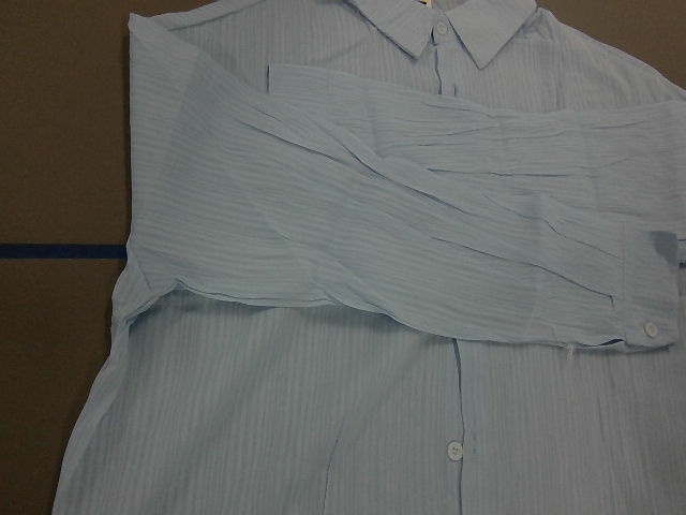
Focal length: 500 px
What's the straight distance from the surface at (617, 89) over to the surface at (518, 140)? In centimetres, please. 14.2 centimeters
What's the straight distance from the surface at (510, 143) over to the surface at (605, 270)? In centimetres, please. 13.6 centimeters
What's the straight distance from the surface at (26, 189) over to the surface at (513, 276)? In centimetres, please. 36.3 centimeters
Which has more distance from the camera: the surface at (26, 189) or the surface at (516, 117)? The surface at (516, 117)
